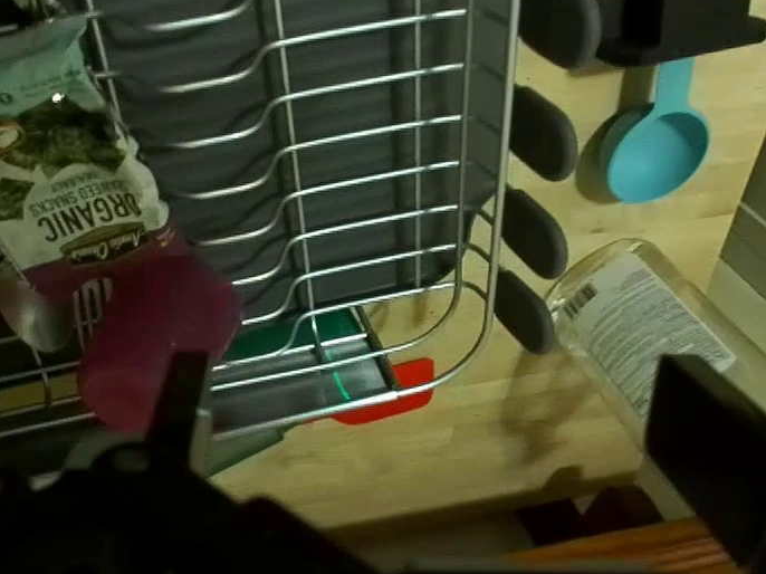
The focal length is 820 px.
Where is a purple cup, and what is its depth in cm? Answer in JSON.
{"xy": [174, 304], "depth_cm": 43.2}
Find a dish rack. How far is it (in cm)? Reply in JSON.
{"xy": [304, 8], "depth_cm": 43.3}
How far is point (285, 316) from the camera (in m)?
0.56
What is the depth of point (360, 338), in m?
0.54
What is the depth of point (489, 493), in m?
0.78
